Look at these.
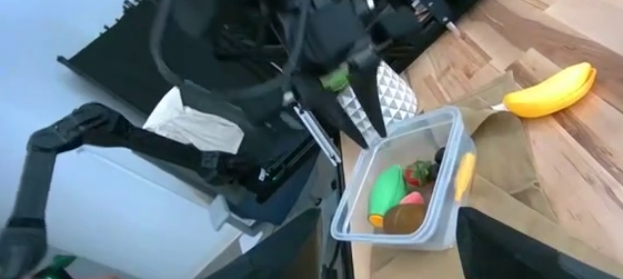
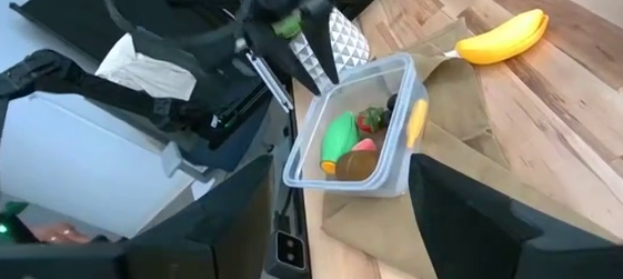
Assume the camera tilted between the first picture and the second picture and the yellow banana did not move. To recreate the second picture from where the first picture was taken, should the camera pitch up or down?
Down

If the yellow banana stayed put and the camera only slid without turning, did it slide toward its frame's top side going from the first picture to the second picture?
No

